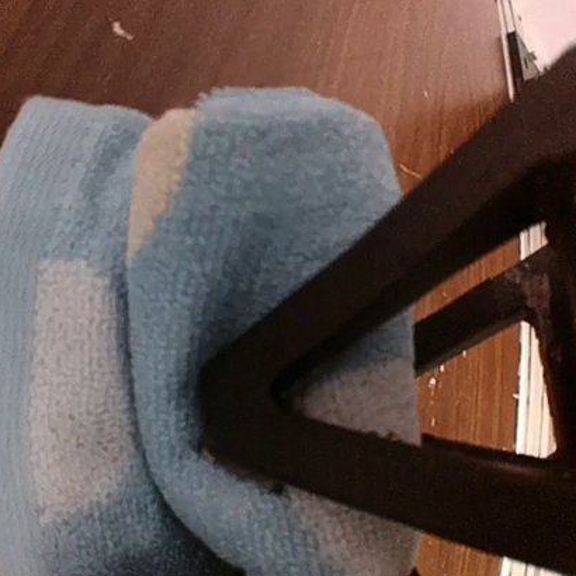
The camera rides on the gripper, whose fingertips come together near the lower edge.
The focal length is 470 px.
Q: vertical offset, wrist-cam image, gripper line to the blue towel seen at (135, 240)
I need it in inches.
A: up by 2.7
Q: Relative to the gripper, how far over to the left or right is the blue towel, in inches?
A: left by 1.3
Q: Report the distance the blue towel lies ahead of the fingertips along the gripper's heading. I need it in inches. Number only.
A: 0.4
